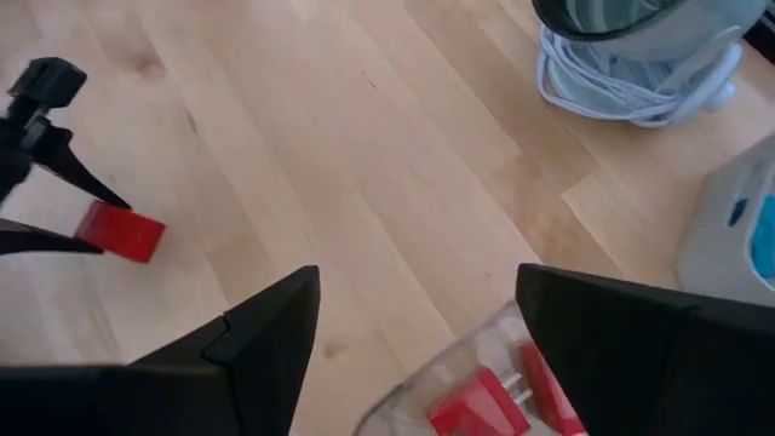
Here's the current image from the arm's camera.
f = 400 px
lateral gap from the gripper to the red block at (114, 229): left: 23.0 centimetres
depth reading for the white bin at (715, 267): 26.8 centimetres
the red block at (114, 229) forward separation from the gripper tips along the tool axis: 19.5 centimetres
the white bin at (715, 267) horizontal side vs hand: right
